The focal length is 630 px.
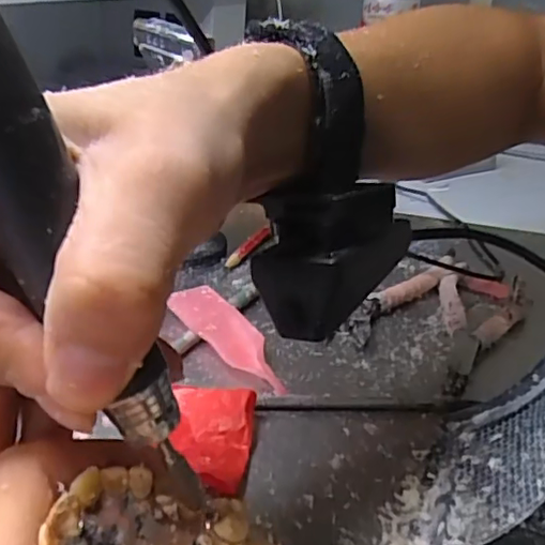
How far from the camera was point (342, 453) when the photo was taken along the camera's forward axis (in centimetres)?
26.9

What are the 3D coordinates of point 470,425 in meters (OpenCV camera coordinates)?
(0.084, 0.065, 0.278)

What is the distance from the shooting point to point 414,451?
27.6cm

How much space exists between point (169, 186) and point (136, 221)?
1.1 centimetres

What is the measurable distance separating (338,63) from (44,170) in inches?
4.77

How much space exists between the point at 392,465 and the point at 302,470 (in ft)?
0.126

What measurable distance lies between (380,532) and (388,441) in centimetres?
5.0

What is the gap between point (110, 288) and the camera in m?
0.110

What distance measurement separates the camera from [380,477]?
262mm

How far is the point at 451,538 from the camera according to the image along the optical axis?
22.7 cm

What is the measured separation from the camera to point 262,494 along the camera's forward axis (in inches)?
9.66

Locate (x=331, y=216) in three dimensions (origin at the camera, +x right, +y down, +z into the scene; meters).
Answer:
(0.019, -0.019, 0.203)

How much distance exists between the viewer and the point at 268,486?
0.249m

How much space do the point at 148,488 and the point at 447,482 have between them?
148 millimetres

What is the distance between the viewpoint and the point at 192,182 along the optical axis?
127 millimetres

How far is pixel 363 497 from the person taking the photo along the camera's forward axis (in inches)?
9.86

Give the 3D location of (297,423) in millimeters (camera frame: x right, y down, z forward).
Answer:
(10, 66, 284)

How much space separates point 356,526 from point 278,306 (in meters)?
0.090
